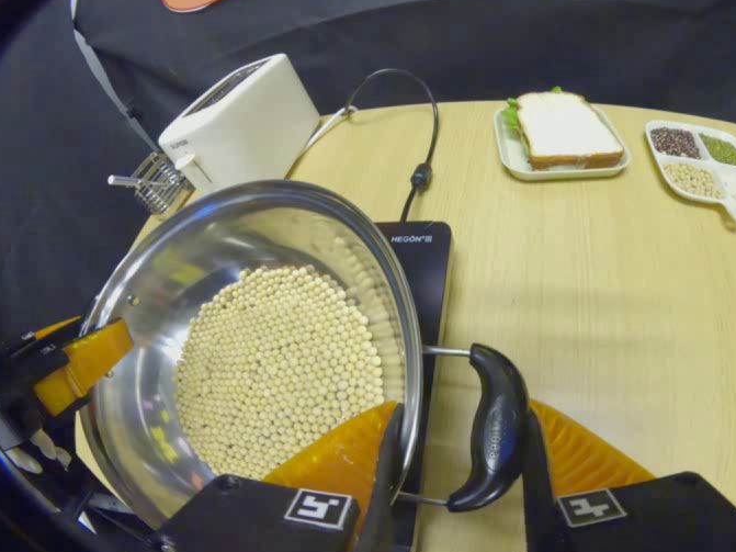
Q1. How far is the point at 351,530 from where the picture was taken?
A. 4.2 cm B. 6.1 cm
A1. B.

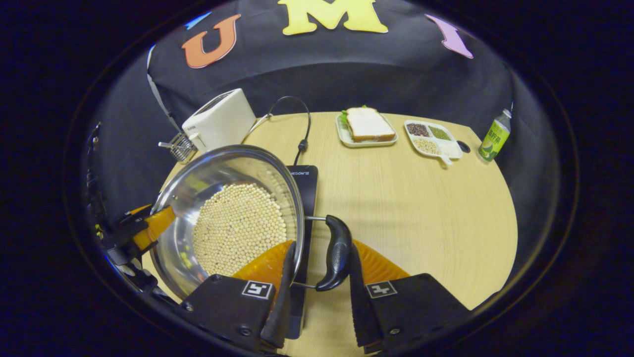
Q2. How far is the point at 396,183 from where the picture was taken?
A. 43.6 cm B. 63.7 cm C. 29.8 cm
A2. C.

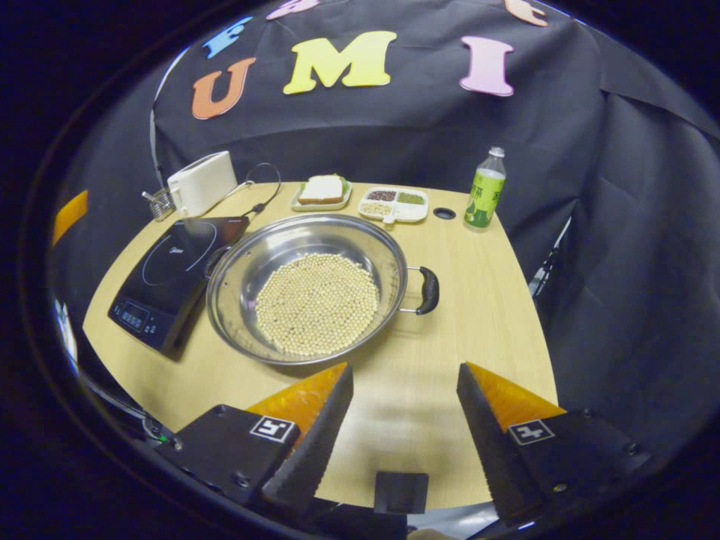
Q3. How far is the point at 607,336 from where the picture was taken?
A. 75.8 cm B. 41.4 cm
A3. B.

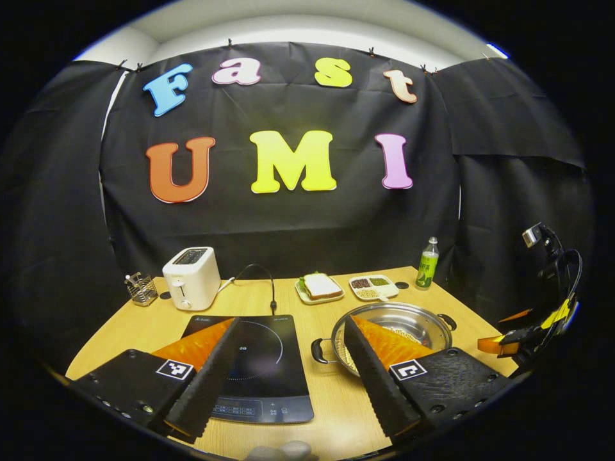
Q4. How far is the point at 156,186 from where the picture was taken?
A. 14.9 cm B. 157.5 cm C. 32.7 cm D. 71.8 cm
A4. D.

